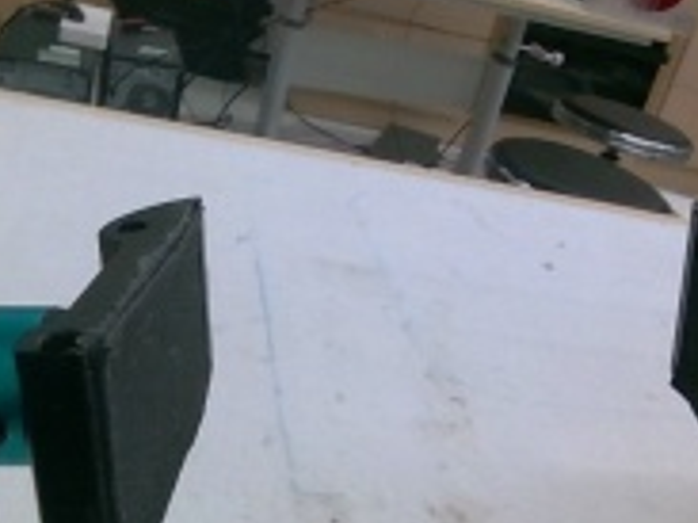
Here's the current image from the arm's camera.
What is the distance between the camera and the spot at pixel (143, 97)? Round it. About 167 centimeters
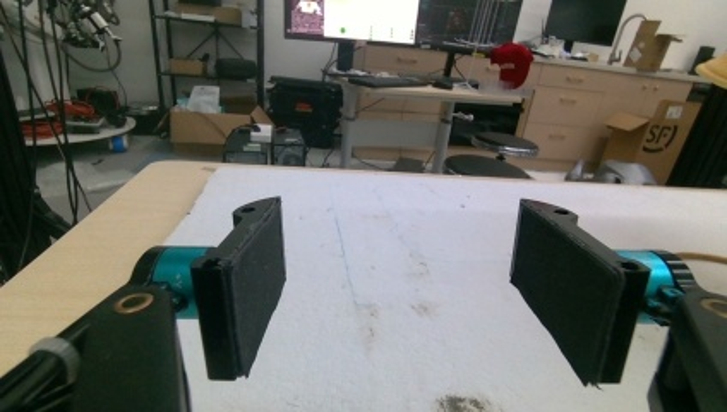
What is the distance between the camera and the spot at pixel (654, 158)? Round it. About 262 centimeters
